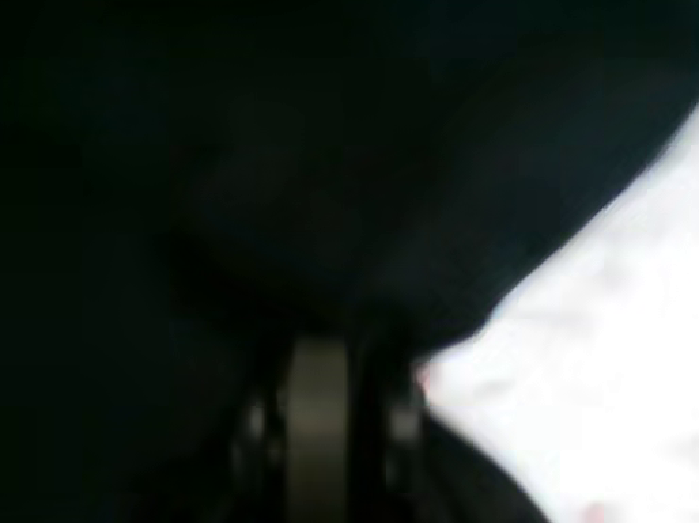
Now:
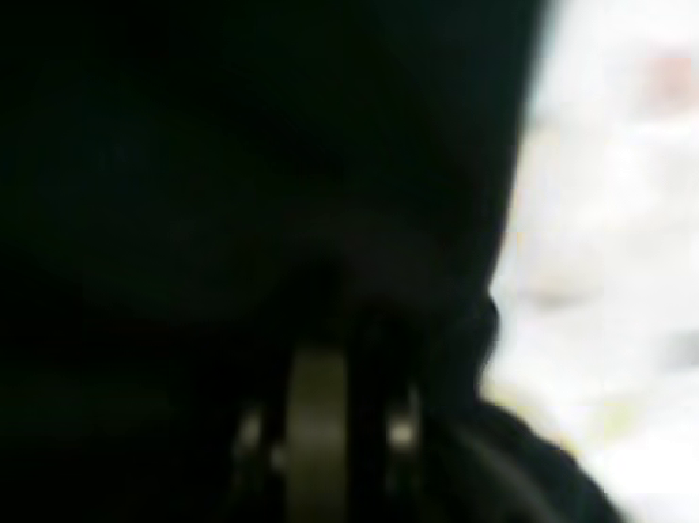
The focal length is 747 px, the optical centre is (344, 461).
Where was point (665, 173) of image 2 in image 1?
out of view
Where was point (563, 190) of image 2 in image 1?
out of view
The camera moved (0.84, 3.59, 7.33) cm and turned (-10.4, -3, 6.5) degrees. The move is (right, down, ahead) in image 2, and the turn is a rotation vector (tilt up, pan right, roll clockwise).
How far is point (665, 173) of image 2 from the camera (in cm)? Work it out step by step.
Same point in image 1: out of view, so can't triangulate
Estimated depth ≈ 13.0 cm
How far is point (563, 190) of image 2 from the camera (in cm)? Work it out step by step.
Same point in image 1: out of view, so can't triangulate
Estimated depth ≈ 12.8 cm
